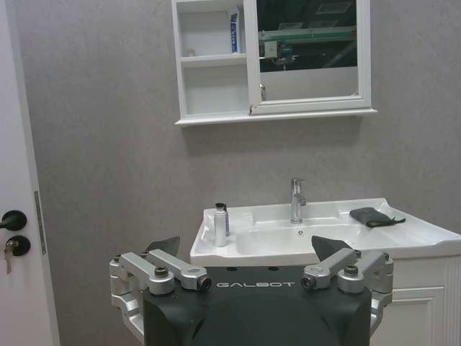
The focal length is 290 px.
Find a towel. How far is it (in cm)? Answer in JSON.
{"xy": [371, 215], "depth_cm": 109.4}
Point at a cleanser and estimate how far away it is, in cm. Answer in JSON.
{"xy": [220, 227], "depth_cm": 95.0}
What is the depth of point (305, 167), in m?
1.21
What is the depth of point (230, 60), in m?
1.11
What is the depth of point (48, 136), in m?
1.19
